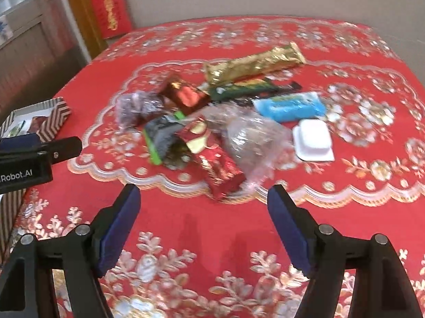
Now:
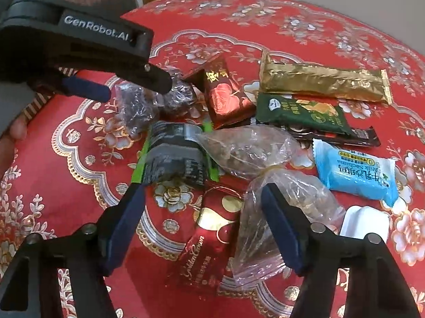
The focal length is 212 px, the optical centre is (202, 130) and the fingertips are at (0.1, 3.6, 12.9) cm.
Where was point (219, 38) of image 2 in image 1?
[168, 64]
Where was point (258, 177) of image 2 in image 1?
[225, 125]
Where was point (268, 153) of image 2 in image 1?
[226, 112]
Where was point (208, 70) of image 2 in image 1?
[173, 81]
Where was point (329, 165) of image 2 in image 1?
[268, 109]
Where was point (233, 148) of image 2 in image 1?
[204, 118]
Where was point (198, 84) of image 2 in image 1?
[167, 94]
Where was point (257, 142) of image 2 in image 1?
[217, 110]
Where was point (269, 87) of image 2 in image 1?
[214, 83]
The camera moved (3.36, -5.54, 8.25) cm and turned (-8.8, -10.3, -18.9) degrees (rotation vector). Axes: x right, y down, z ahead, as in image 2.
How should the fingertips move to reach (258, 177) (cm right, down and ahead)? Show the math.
Match in image 1: (225, 125)
Lens distortion: small
Corrected for the turn = (225, 125) rotated by (8.8, 10.3, 18.9) degrees = (271, 106)
Disparity in y = 106 - 177 = -71 px
Pixels from centre = 106 - 130 = -24 px
Depth = (focal length · move down - pixels from centre · move ahead) / disparity = (212 · (-5.54) - (-24) · 8.25) / (-71) = (-1174.48 - (-198)) / (-71) = -976.48 / (-71) = 13.8 cm
Right of the camera ≈ 3.8 cm
Down from the camera ≈ 3.2 cm
From the fingertips = (right, down, depth) - fingertips = (3.8, 3.2, 13.8) - (0.1, 3.6, 12.9) = (3.7, -0.4, 0.9) cm
Would the fingertips close on that exact spot? maybe
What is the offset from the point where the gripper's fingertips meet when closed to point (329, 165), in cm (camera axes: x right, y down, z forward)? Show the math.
Match in image 1: (268, 109)
Lens distortion: too large to triangulate
Depth ≈ 13.8 cm
Right of the camera ≈ 9.6 cm
Down from the camera ≈ 2.7 cm
From the fingertips = (right, down, depth) - fingertips = (9.6, 2.7, 13.8) - (0.1, 3.6, 12.9) = (9.5, -0.9, 0.9) cm
Would the fingertips close on that exact spot? no
